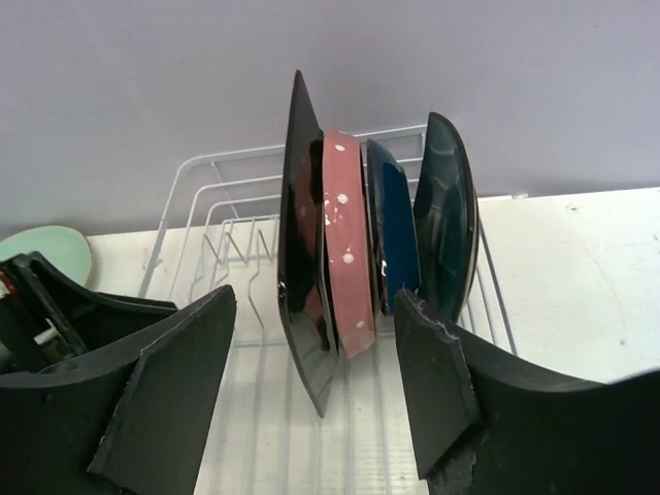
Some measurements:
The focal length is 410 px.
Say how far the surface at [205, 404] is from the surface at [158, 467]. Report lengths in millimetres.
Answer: Around 32 mm, point to point.
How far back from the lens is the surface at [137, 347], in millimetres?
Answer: I'd say 88 mm.
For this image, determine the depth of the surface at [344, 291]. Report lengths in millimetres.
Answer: It's 273 mm away.
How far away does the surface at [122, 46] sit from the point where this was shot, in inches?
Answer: That's 13.5 in.
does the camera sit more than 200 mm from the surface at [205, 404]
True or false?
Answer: false
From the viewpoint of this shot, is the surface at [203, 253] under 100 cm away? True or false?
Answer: true
